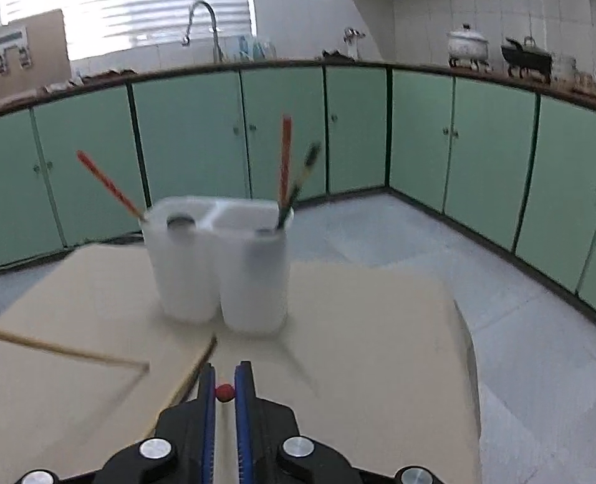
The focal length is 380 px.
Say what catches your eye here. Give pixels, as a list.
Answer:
- red-patterned chopstick (222, 392)

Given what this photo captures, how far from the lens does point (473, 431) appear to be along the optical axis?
0.275 m

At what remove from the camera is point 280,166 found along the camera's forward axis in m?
1.854

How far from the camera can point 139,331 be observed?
0.387 m

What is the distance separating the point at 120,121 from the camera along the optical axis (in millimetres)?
1434

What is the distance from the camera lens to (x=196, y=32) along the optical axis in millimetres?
1905

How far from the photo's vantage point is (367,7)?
231.5cm

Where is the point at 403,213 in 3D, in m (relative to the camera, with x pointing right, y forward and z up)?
(0.567, 2.006, 0.158)

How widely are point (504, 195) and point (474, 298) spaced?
51.2 cm

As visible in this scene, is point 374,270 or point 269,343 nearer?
point 269,343

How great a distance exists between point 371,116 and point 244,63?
782 millimetres

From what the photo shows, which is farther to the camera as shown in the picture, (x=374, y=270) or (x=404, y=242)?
(x=404, y=242)

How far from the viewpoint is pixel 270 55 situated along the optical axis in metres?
2.107

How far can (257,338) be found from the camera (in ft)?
1.262

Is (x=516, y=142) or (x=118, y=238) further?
(x=118, y=238)

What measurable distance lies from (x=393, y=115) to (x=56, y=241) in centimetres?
186.8

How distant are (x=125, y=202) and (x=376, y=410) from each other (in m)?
0.295

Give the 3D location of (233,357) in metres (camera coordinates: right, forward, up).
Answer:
(-0.061, 0.358, -0.112)
